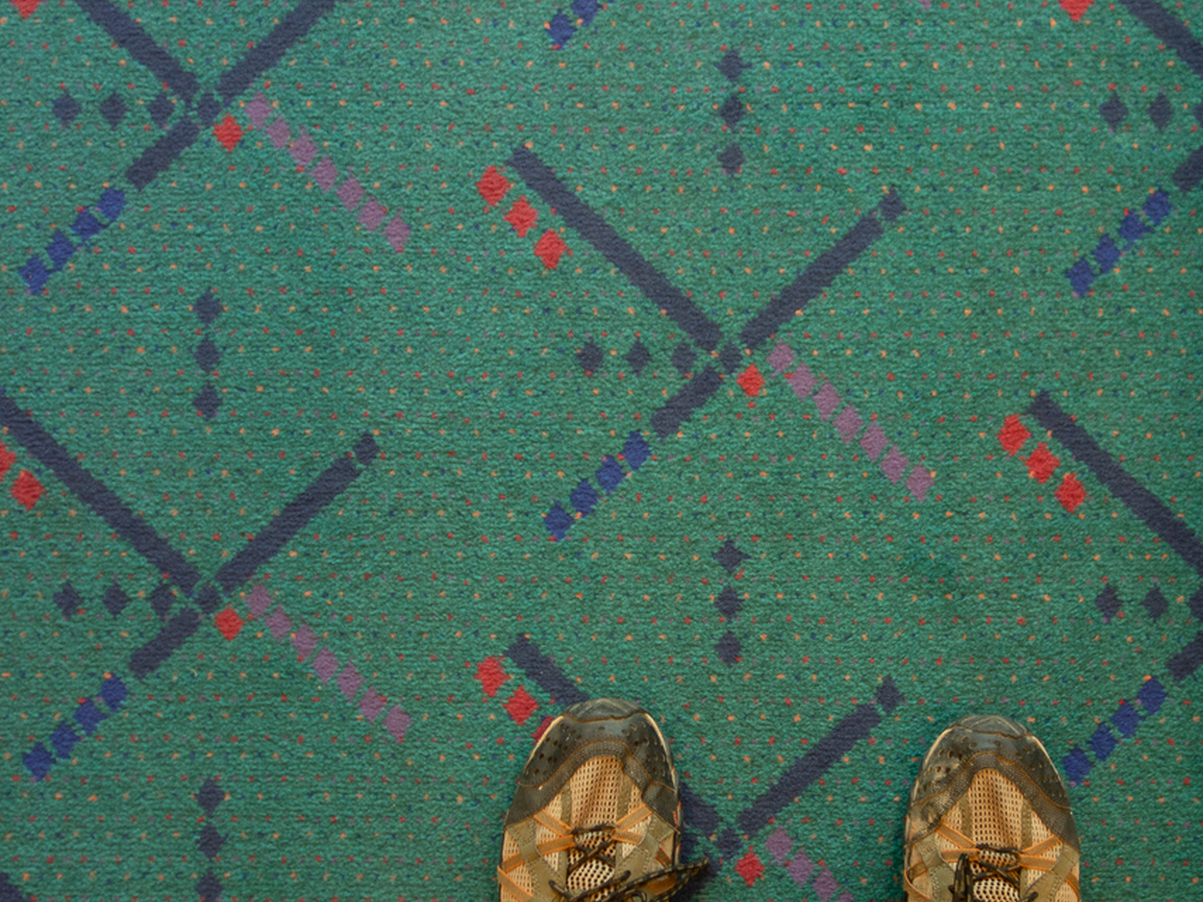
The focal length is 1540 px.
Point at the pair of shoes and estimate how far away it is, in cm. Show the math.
Location: (640, 877)
Endpoints: (502, 857), (1081, 877)
Size in pixels = sqrt((1081 - 502)^2 + (877 - 857)^2) = 579 px
True size: about 36.4 cm
Distance = focal length * true size / size in pixels = 1540 * 36.4 / 579 = 96.8 cm
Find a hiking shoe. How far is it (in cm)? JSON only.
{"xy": [590, 857], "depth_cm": 96.2}
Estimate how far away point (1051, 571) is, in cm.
100.0
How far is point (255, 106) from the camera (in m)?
0.995
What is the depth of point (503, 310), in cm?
99.6
